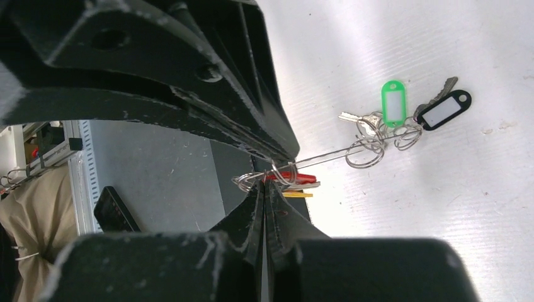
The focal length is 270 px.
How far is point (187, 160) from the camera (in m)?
0.437
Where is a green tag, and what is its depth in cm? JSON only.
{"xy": [393, 95], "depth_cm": 27.8}
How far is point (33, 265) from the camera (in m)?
0.705
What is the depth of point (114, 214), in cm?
52.4
